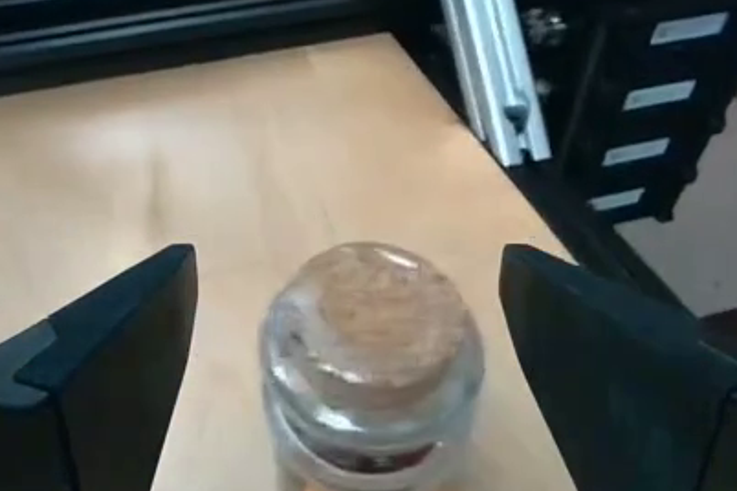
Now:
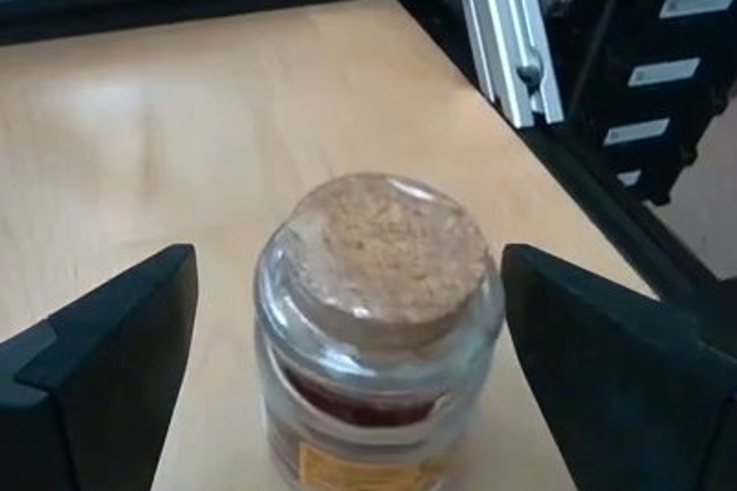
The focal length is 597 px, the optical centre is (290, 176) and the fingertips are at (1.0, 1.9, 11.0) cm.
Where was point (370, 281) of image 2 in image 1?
[361, 348]
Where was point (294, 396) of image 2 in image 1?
[300, 448]
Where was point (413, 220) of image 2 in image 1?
[399, 288]
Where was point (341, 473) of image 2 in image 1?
out of view
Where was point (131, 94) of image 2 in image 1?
[138, 137]
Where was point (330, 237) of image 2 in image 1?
[325, 307]
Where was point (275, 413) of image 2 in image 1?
[285, 463]
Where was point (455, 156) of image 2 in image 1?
[445, 197]
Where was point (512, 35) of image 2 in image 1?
[498, 72]
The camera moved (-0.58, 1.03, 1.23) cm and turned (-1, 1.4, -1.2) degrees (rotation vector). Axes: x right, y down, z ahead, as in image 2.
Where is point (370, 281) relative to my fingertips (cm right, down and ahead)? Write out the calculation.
Match in image 1: (361, 348)
Lens distortion: small
Without the rotation = (361, 348) rotated by (1, -1.4, 1.2) degrees = (342, 338)
Shift in y = 338 − 281 = 57 px
Pixels from centre = 338 − 176 = 162 px
Depth = (focal length × move down − pixels from centre × move ahead) ÷ shift = (597 × 1.03 − 162 × 1.23) ÷ 57 = (614.91 − 199.26) ÷ 57 = 415.65 ÷ 57 = 7.3 cm
Right of the camera = (x − centre x) × depth ÷ focal length = (370 − 290) × 7.3 ÷ 597 = 1.0 cm
Down from the camera = (y − centre y) × depth ÷ focal length = (281 − 176) × 7.3 ÷ 597 = 1.3 cm
Offset = (right, down, depth) − fingertips = (1.0, 1.3, 7.3) − (1.0, 1.9, 11.0) = (0.0, -0.6, -3.7) cm
Is that point where the fingertips would close? no
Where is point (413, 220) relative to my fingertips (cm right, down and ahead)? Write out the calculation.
Match in image 1: (399, 288)
Lens distortion: small
Without the rotation = (399, 288) rotated by (1, -1.4, 1.2) degrees = (381, 279)
Shift in y = 279 − 220 = 59 px
Pixels from centre = 279 − 176 = 103 px
Depth = (focal length × move down − pixels from centre × move ahead) ÷ shift = (597 × 1.03 − 103 × 1.23) ÷ 59 = (614.91 − 126.69) ÷ 59 = 488.22 ÷ 59 = 8.3 cm
Right of the camera = (x − centre x) × depth ÷ focal length = (413 − 290) × 8.3 ÷ 597 = 1.7 cm
Down from the camera = (y − centre y) × depth ÷ focal length = (220 − 176) × 8.3 ÷ 597 = 0.6 cm
Offset = (right, down, depth) − fingertips = (1.7, 0.6, 8.3) − (1.0, 1.9, 11.0) = (0.7, -1.3, -2.7) cm
Is that point where the fingertips would close? no
